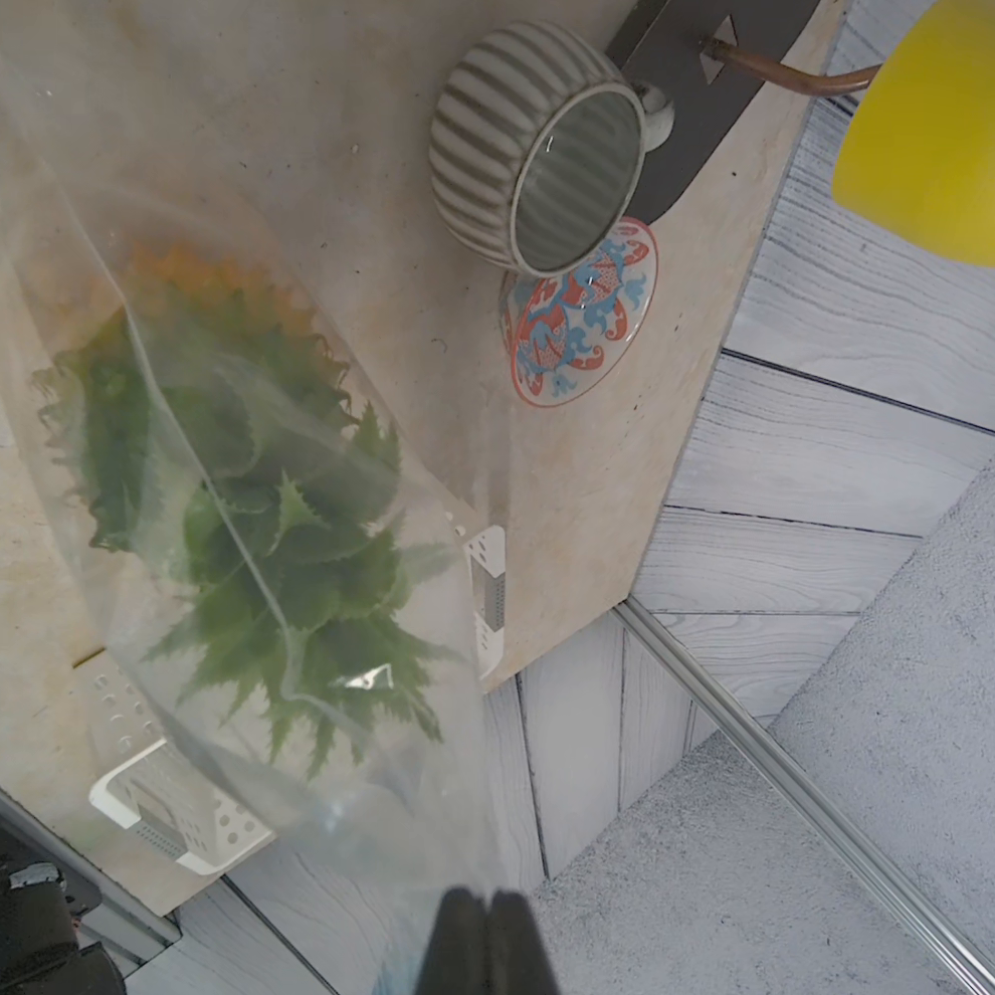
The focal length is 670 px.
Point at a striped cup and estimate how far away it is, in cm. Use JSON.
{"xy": [512, 151], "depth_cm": 29.7}
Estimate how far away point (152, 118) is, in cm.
26.8
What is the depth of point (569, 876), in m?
0.833
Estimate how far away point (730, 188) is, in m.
0.523
